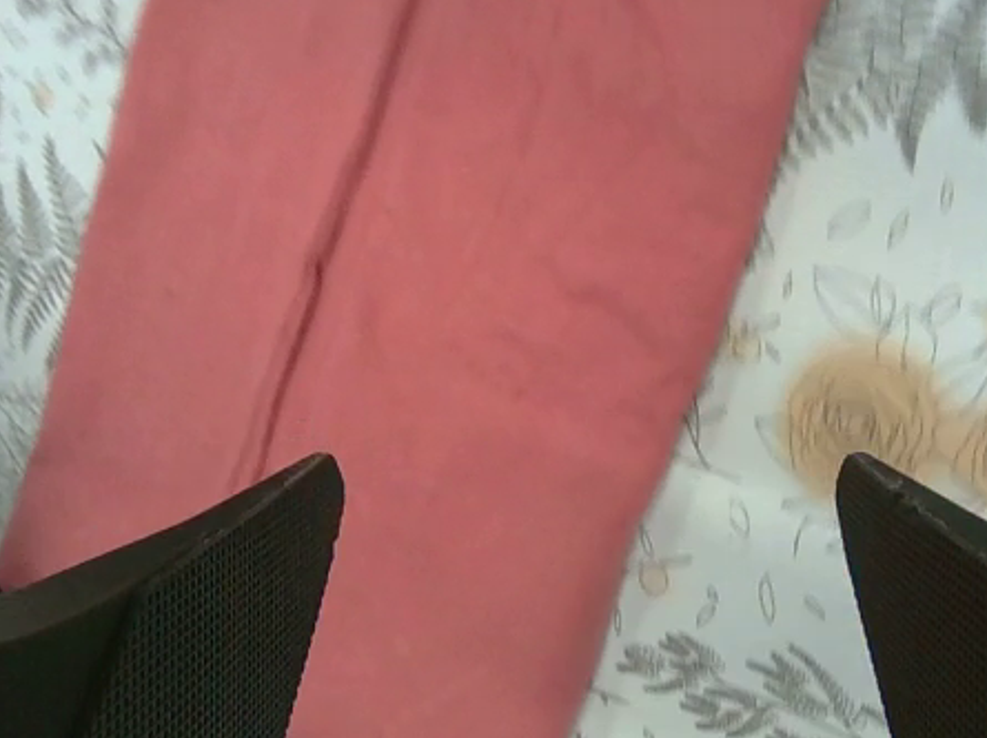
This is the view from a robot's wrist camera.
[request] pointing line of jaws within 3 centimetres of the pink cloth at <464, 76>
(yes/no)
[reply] No
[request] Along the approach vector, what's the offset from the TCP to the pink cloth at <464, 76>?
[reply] About 18 centimetres
